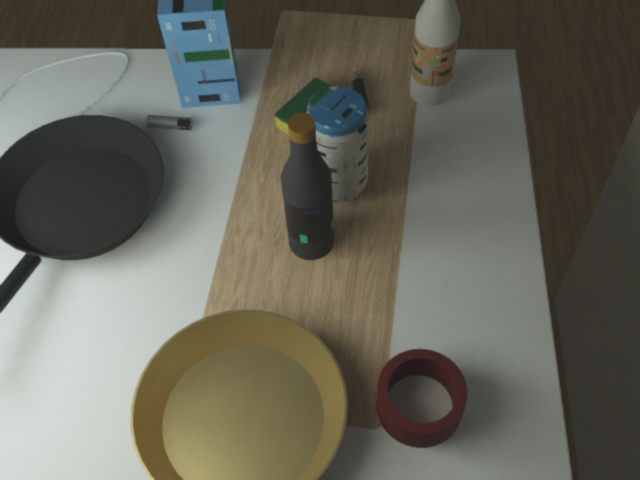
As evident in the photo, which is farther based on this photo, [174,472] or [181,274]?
[181,274]

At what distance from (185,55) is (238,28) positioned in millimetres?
1425

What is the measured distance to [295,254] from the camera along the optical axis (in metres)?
1.02

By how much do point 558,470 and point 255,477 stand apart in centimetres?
33.2

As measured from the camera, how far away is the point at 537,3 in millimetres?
2465

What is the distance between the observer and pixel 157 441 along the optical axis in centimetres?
87.9

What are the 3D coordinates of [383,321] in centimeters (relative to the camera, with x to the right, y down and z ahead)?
(7.8, 10.0, 96.6)

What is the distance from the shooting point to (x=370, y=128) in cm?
113.9

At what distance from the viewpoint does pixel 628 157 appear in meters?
1.38

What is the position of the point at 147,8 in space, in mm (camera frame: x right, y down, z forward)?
(-554, -744, 2520)

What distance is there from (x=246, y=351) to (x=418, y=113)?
44.6cm

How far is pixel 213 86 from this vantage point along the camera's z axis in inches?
44.93

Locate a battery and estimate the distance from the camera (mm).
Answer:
(169,122), 1138 mm

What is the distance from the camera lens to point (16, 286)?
958mm

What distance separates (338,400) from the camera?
2.873ft

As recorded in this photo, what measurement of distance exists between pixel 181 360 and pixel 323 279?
0.21 m

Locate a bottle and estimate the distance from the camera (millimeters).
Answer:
(307, 192), 899 millimeters

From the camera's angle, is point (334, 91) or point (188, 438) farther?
point (334, 91)
